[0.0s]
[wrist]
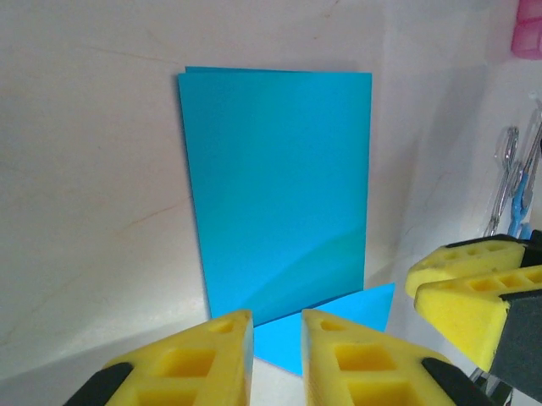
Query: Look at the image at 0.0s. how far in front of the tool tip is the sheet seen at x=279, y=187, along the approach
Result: 2.3 inches
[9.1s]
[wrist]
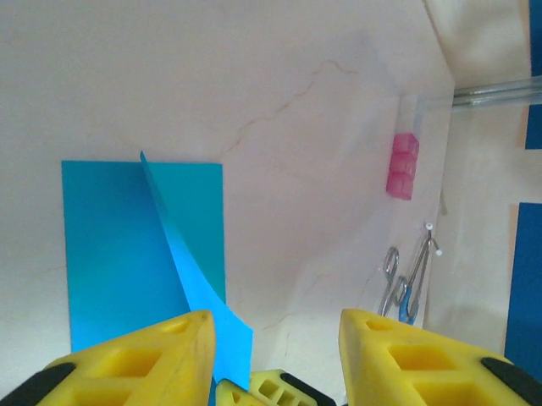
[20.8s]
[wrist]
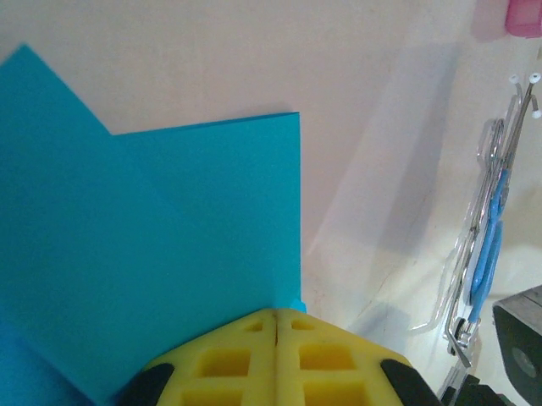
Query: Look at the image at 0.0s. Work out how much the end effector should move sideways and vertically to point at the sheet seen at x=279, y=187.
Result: 0.1 inches to the right, then 0.7 inches up
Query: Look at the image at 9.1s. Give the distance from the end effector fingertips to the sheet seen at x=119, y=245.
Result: 4.5 inches
